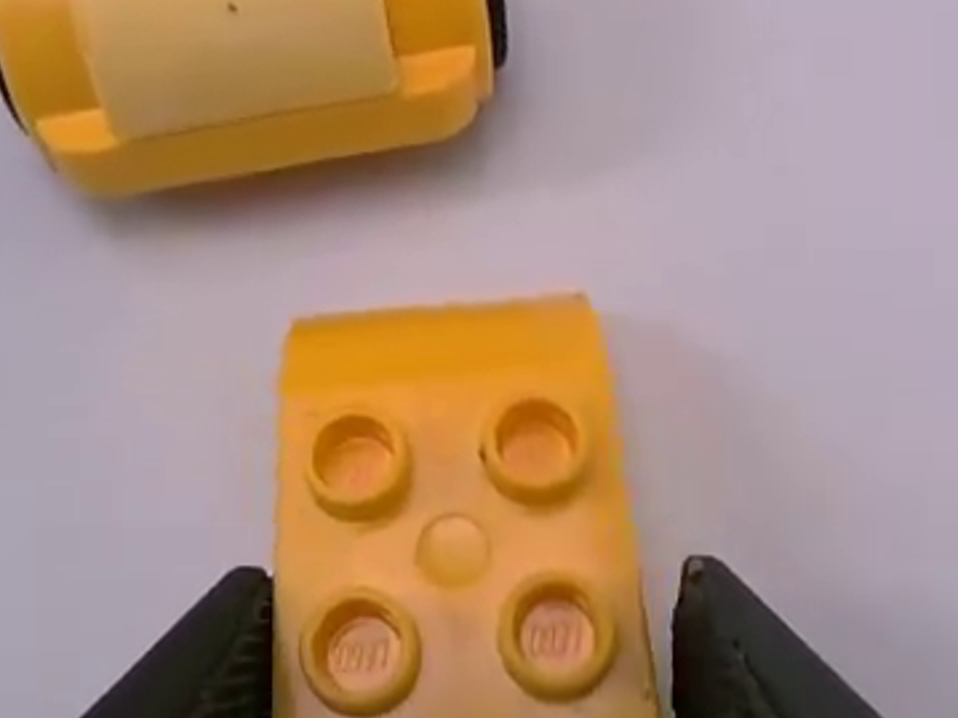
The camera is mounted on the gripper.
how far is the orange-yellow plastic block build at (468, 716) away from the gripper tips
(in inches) 0.5 in
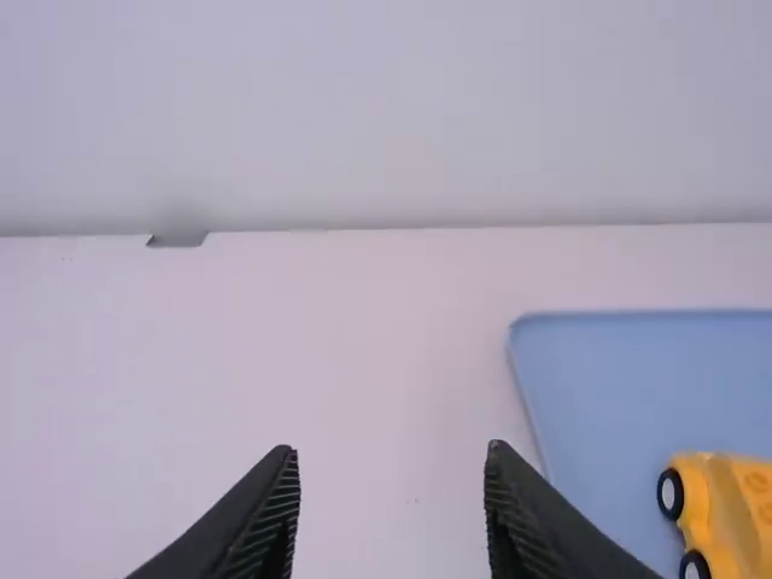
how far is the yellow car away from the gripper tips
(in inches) 9.9 in
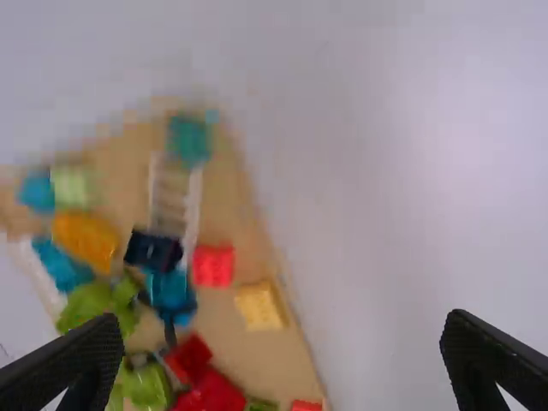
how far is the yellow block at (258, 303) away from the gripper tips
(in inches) 8.3 in
